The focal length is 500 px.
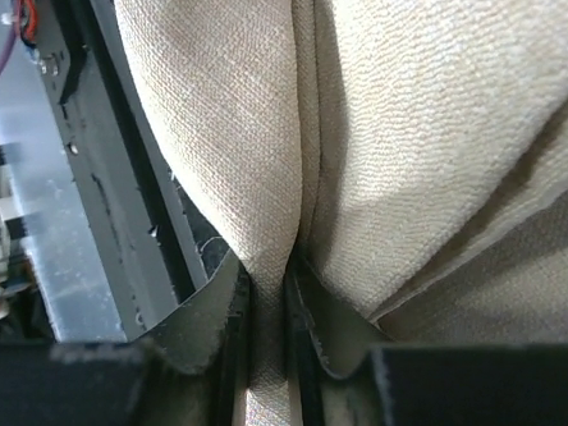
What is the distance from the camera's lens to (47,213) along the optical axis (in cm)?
50.0

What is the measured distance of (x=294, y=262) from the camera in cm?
12.3

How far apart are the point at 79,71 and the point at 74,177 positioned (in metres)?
0.092

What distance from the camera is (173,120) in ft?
0.363

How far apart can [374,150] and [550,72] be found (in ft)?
0.134

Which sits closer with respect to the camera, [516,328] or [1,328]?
[516,328]

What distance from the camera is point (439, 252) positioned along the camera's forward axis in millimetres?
95

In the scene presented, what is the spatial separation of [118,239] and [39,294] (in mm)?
816

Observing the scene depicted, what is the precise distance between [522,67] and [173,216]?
0.208m

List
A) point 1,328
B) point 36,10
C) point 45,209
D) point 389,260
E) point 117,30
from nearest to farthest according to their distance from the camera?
point 389,260, point 117,30, point 36,10, point 45,209, point 1,328

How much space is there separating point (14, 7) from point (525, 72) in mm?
390

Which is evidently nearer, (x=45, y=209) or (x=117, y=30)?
(x=117, y=30)

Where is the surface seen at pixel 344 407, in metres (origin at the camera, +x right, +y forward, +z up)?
(0.006, 0.048, -0.018)

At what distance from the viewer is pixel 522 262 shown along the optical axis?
94 mm

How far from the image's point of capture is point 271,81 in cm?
10.9

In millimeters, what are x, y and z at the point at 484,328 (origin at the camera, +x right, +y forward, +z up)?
(42, 106, -24)

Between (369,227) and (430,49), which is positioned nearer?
(430,49)

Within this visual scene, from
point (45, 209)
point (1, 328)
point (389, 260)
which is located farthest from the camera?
point (1, 328)

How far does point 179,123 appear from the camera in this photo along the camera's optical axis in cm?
11.1

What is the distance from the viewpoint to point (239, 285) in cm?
10.7

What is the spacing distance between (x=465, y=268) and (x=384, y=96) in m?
0.039

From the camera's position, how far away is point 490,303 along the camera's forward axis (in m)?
0.103

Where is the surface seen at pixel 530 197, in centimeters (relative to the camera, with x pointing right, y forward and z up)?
(3.7, 7.5, 0.2)
